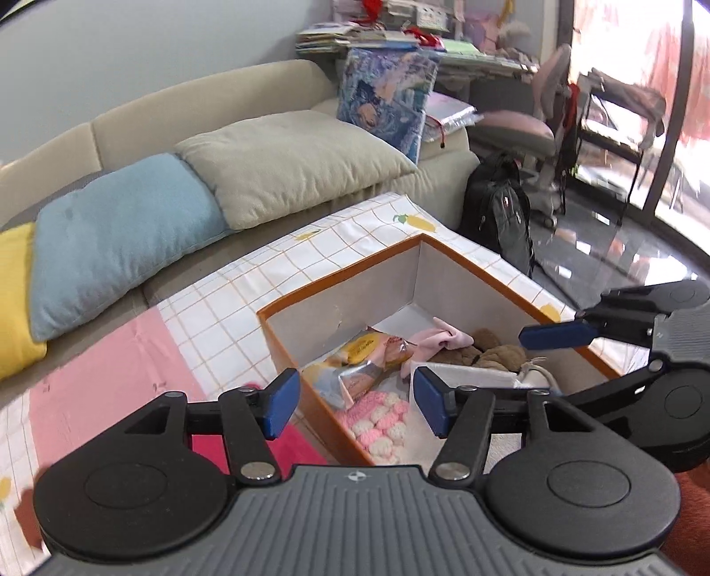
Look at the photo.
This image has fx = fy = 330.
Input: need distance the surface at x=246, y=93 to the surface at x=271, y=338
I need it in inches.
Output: The direct distance between the surface at x=246, y=93 and the surface at x=271, y=338 works out to 46.5 inches.
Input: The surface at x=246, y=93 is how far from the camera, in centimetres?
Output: The surface at x=246, y=93 has a depth from the camera of 105.1 centimetres.
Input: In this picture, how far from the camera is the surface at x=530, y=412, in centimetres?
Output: The surface at x=530, y=412 is at a depth of 8.0 centimetres.
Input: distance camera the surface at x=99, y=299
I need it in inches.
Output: The depth of the surface at x=99, y=299 is 16.9 inches.
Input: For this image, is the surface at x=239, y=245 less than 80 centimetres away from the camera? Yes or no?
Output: Yes.
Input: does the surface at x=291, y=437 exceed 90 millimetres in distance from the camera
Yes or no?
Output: Yes.
